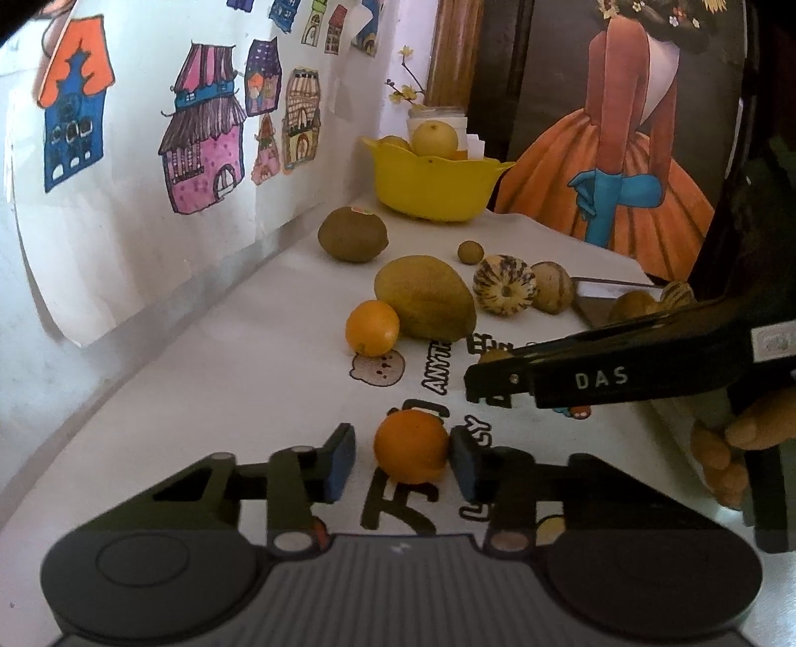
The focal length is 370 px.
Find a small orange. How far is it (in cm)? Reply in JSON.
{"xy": [412, 447], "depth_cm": 14.6}
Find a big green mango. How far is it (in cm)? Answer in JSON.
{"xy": [426, 297], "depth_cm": 22.8}
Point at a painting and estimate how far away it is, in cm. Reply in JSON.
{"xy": [622, 150], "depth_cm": 66.1}
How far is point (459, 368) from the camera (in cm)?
23.6
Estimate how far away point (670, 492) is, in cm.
16.2
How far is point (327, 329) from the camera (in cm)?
25.0
